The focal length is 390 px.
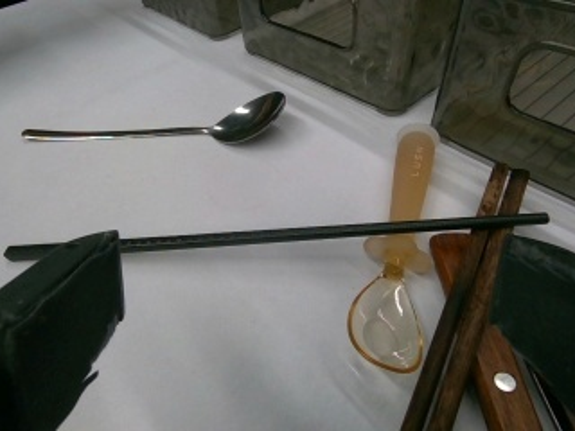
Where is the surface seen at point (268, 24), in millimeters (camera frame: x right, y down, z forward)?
(-13, -132, 269)

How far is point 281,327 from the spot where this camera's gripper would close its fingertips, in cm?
5.4

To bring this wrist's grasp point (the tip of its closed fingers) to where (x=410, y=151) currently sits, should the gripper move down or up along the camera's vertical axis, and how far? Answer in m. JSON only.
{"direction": "up", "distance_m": 0.037}

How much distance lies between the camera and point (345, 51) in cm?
23.2

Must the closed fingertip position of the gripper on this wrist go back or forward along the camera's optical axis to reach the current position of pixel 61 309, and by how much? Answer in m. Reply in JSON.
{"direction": "back", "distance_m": 0.053}

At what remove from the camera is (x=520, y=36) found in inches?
6.25

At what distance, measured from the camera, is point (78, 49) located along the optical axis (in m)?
0.353

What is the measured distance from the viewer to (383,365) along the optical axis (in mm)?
130

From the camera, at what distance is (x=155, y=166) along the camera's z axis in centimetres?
22.6

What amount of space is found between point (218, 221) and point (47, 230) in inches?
3.65

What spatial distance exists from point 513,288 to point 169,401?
0.115 metres

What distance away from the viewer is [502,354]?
13.0 cm

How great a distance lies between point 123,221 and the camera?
7.79 inches

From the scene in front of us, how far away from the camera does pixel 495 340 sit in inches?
5.24

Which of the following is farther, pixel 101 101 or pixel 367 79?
pixel 101 101

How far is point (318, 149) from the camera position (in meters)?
0.221

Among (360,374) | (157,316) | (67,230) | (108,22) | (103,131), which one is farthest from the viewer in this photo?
(108,22)

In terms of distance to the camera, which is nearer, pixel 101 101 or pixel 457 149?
pixel 457 149

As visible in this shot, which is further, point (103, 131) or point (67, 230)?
point (103, 131)

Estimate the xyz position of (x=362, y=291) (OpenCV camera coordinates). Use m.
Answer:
(0.029, 0.030, 0.155)

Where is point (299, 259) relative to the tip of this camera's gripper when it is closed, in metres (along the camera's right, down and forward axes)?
(0.003, 0.013, 0.060)

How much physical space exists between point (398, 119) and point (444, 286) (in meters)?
0.115

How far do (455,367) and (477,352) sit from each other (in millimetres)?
12

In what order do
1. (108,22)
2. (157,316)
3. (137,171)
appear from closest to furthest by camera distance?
(157,316), (137,171), (108,22)

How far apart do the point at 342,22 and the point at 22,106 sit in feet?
0.838

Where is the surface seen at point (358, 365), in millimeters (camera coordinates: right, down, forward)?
(25, 53, 140)

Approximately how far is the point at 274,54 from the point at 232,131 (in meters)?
0.093
